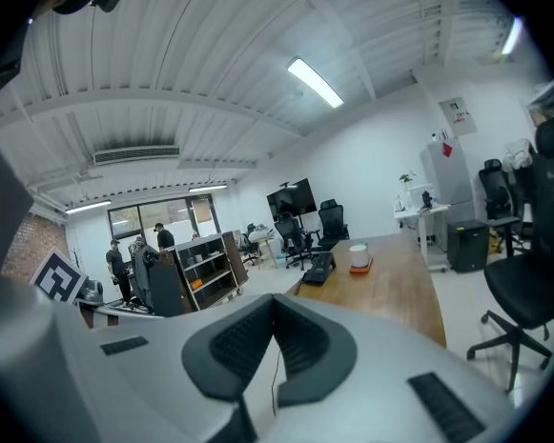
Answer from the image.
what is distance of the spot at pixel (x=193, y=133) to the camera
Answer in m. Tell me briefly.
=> The camera is 1.97 meters from the spot at pixel (x=193, y=133).
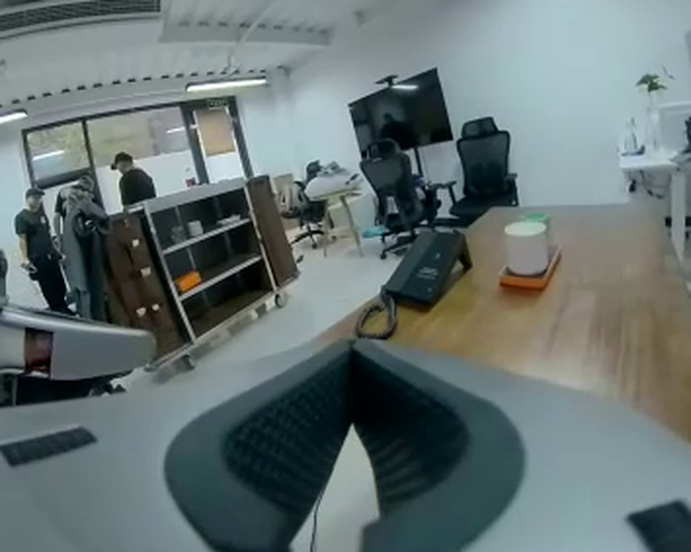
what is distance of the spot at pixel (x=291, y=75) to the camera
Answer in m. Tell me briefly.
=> The camera is 3.88 meters from the spot at pixel (x=291, y=75).
